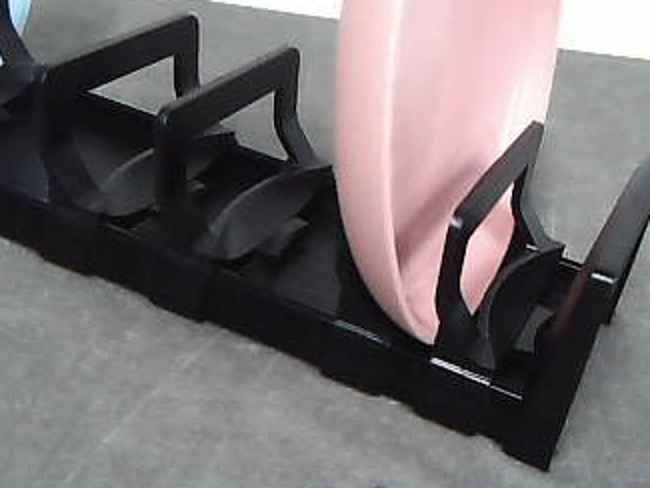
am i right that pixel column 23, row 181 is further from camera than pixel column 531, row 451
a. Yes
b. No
a. Yes
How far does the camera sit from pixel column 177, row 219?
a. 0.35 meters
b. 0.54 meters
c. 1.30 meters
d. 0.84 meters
a. 0.35 meters
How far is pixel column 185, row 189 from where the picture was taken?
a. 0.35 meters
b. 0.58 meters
a. 0.35 meters
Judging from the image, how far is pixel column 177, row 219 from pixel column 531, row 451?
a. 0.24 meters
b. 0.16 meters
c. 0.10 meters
b. 0.16 meters
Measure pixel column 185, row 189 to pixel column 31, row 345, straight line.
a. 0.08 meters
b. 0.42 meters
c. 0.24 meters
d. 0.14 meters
a. 0.08 meters
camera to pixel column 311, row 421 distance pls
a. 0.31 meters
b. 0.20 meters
a. 0.31 meters
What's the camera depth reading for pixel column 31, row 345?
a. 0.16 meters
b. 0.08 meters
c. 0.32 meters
c. 0.32 meters
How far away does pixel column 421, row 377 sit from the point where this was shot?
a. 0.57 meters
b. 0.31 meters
b. 0.31 meters
